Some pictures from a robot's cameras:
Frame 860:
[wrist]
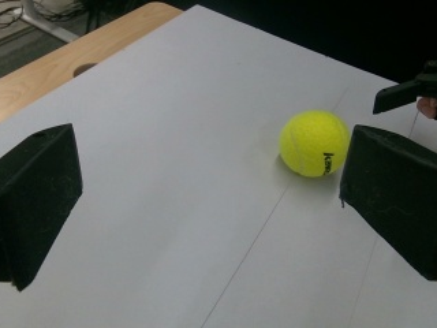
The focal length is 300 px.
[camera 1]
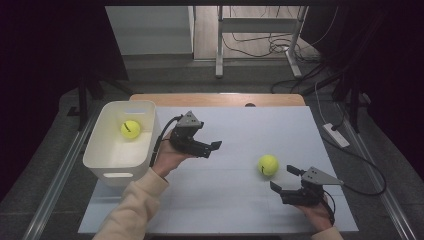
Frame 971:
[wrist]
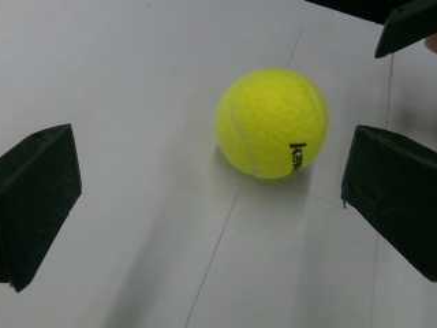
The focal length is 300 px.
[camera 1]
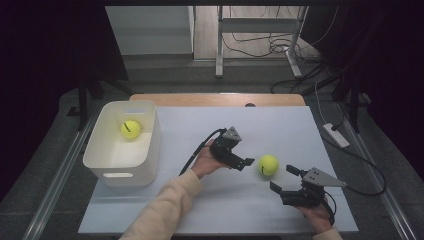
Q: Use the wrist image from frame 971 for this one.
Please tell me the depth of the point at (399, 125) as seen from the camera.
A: 26 centimeters
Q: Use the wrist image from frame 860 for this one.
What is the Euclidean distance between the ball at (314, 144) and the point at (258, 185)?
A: 7 centimeters
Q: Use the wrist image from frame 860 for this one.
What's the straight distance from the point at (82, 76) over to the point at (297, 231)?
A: 33 centimeters
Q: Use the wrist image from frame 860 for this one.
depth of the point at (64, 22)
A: 167 centimeters
